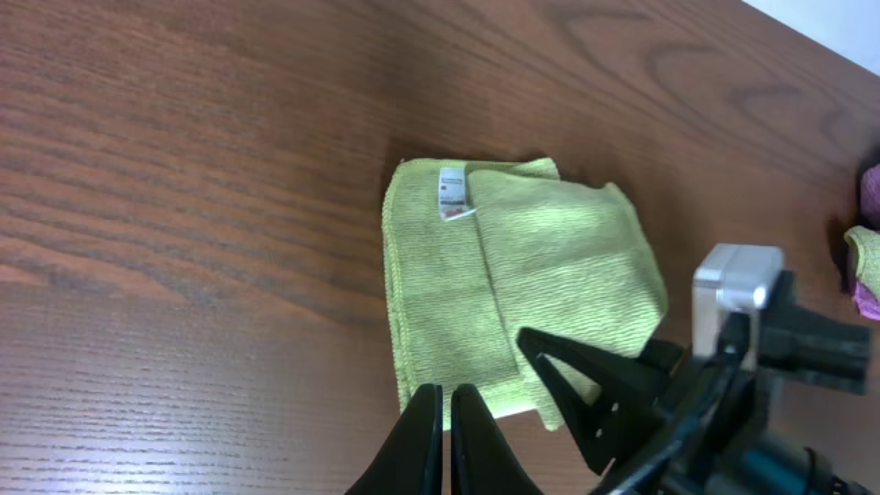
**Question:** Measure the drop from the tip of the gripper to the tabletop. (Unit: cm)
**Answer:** 17.2 centimeters

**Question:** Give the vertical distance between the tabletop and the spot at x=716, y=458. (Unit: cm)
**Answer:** 13.3 centimeters

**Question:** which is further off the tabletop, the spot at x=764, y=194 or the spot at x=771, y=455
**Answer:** The spot at x=771, y=455

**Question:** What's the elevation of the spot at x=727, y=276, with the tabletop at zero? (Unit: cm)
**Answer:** 14.9 centimeters

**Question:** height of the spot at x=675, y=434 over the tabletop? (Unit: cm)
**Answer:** 12.9 centimeters

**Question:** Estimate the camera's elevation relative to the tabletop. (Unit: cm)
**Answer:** 26.4 centimeters

